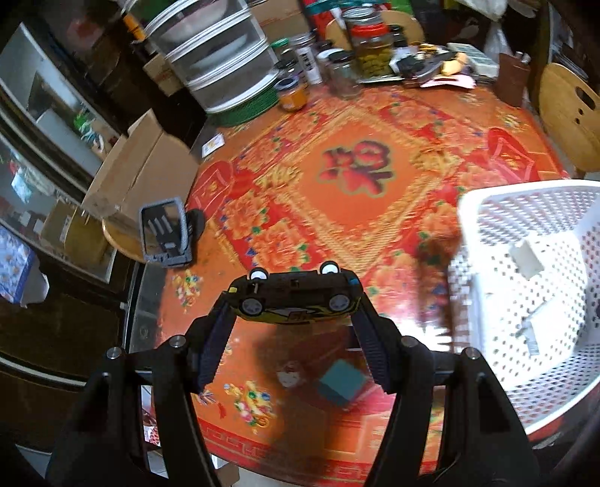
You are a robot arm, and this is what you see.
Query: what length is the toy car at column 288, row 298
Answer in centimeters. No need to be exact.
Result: It's 6 cm long.
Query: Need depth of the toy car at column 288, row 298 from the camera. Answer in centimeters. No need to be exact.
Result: It's roughly 10 cm from the lens.
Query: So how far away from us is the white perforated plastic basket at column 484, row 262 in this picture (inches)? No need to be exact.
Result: I'd say 5 in.
